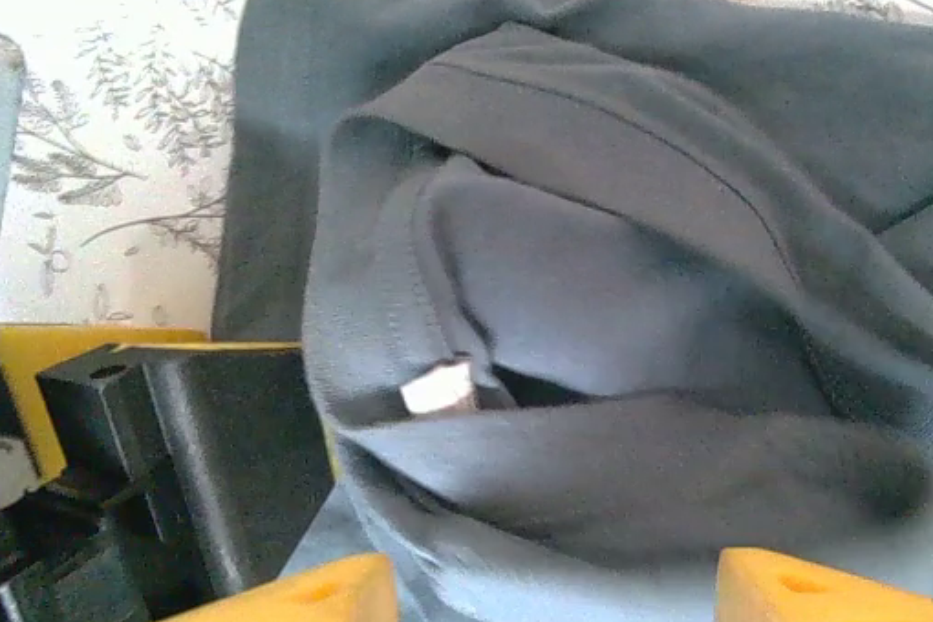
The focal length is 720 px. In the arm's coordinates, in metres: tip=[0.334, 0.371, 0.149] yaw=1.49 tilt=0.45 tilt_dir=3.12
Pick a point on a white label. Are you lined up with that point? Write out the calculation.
White label: at (439, 390)
Spot straight below the gripper: (560, 495)
Offset right in the picture ~ -0.024 m
Offset up in the picture ~ 0.021 m
Picture right, in the arm's axes = (cos(yaw), sin(yaw)) = (cos(1.49), sin(1.49)) = (0.081, 0.997)
Picture up, in the arm's axes = (-sin(yaw), cos(yaw)) = (-0.997, 0.081)
Move = offset right * picture right + offset up * picture up = -0.024 * (0.081, 0.997) + 0.021 * (-0.997, 0.081) = (-0.023, -0.022) m
Target = tip + move = (0.334, 0.371) + (-0.023, -0.022) = (0.311, 0.349) m
Length of the move = sqrt((-0.023)**2 + (-0.022)**2) = 0.032 m
Lined up (within 0.02 m)? 0.032 >= 0.02, so no
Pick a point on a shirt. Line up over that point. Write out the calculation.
Shirt: at (690, 332)
Spot straight below the gripper: (560, 495)
Offset right in the picture ~ 0.032 m
Offset up in the picture ~ 0.032 m
Picture right, in the arm's axes = (cos(yaw), sin(yaw)) = (cos(1.49), sin(1.49)) = (0.081, 0.997)
Picture up, in the arm's axes = (-sin(yaw), cos(yaw)) = (-0.997, 0.081)
Move = offset right * picture right + offset up * picture up = 0.032 * (0.081, 0.997) + 0.032 * (-0.997, 0.081) = (-0.029, 0.034) m
Target = tip + move = (0.334, 0.371) + (-0.029, 0.034) = (0.305, 0.405) m
Length of the move = sqrt((-0.029)**2 + 0.034**2) = 0.045 m
Lined up to begin with (within 0.02 m)? 0.045 >= 0.02, so no
